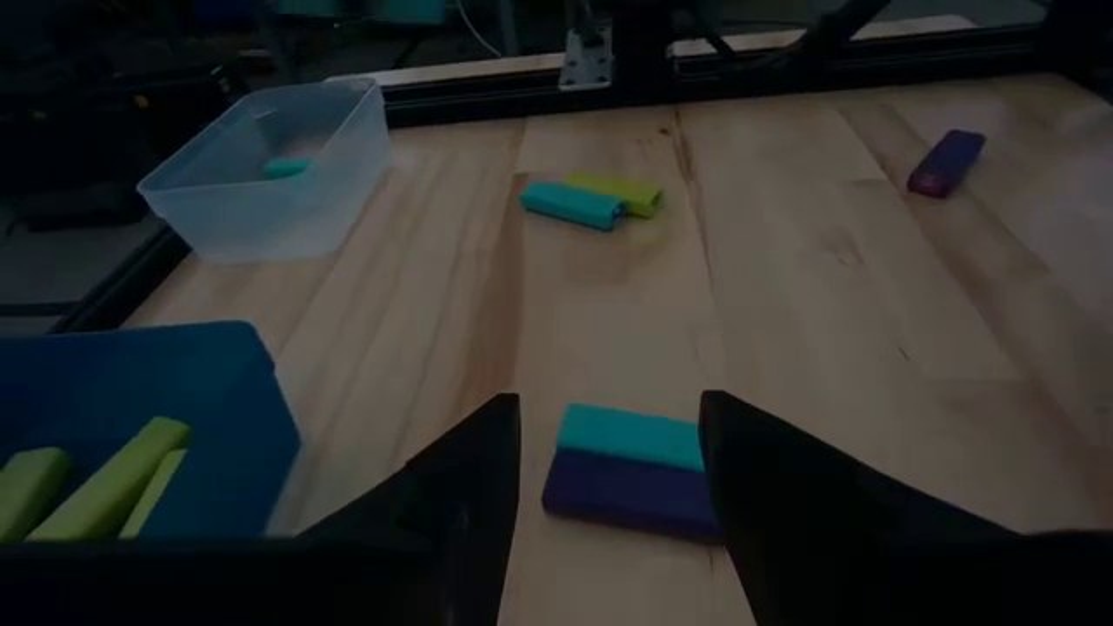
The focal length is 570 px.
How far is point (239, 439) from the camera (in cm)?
23.5
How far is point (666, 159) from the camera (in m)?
0.46
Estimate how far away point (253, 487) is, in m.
0.24
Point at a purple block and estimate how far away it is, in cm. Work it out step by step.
Position in the image: (632, 494)
Endpoints: (630, 528), (642, 463)
Apparent size = sqrt((642 - 630)^2 + (528 - 463)^2) = 66 px
Physical size ≈ 2.6 cm
Distance from the camera = focal length * physical size / apparent size = 570 * 2.6 / 66 = 22.5 cm
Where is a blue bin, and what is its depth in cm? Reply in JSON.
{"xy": [87, 383], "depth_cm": 27.5}
